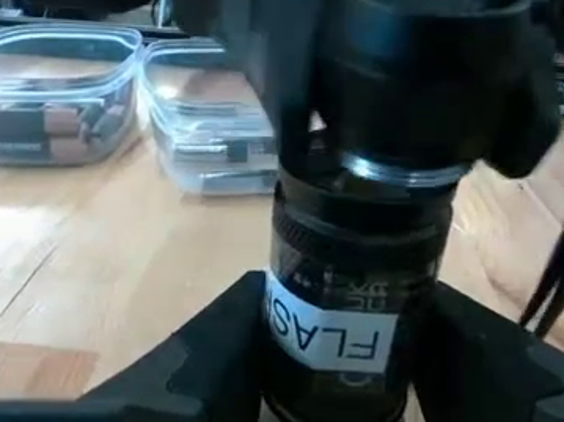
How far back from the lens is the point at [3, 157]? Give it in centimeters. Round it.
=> The camera is separated from the point at [3, 157] by 27 cm.
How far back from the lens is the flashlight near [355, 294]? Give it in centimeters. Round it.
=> The camera is separated from the flashlight near [355, 294] by 7 cm.
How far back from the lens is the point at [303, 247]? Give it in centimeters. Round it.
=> The camera is separated from the point at [303, 247] by 7 cm.
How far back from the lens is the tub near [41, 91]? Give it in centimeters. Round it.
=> The camera is separated from the tub near [41, 91] by 26 cm.
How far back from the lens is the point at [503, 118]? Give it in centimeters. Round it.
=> The camera is separated from the point at [503, 118] by 7 cm.
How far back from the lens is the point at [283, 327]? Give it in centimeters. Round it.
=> The camera is separated from the point at [283, 327] by 8 cm.
